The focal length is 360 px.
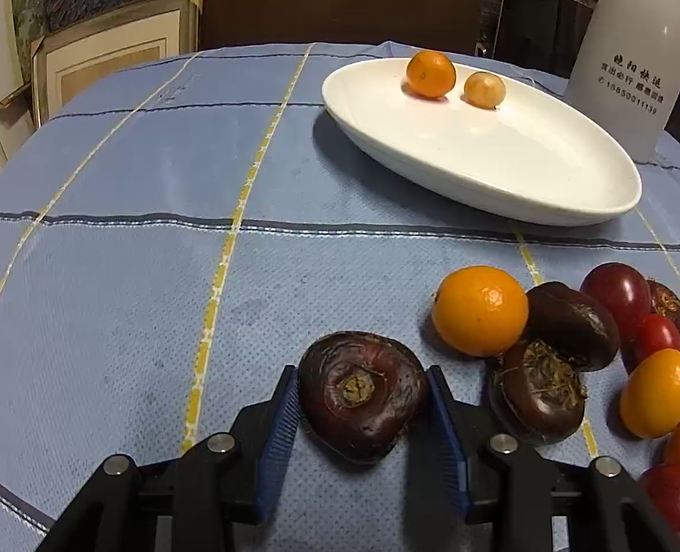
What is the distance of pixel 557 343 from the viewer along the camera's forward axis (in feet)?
0.37

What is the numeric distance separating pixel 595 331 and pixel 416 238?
102mm

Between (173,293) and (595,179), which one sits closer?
(173,293)

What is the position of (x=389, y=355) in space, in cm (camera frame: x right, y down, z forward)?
(1.5, 2.5, 11.1)

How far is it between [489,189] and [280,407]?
0.433 feet

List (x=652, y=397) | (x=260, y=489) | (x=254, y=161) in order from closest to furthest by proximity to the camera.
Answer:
(x=260, y=489)
(x=652, y=397)
(x=254, y=161)

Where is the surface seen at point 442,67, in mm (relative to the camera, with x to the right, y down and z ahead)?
(88, -187, 272)

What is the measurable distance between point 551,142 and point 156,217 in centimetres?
32.7

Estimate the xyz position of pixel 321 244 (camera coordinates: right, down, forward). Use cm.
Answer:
(-0.9, -1.6, 17.6)

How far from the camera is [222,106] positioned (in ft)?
0.95

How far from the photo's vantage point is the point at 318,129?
258 mm

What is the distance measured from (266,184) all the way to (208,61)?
0.32 meters

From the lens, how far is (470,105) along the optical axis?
0.30 m

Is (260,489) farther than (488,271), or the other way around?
(488,271)

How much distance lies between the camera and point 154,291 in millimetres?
153

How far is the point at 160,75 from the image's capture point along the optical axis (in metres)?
0.36

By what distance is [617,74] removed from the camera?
254 mm

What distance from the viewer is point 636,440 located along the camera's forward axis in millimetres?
107

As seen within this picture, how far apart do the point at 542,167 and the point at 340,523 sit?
272 mm

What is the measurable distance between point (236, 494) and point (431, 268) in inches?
5.28

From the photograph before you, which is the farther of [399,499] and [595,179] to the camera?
[595,179]

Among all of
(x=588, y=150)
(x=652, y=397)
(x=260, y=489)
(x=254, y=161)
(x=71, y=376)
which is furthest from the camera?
(x=588, y=150)

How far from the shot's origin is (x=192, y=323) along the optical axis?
14.4 cm
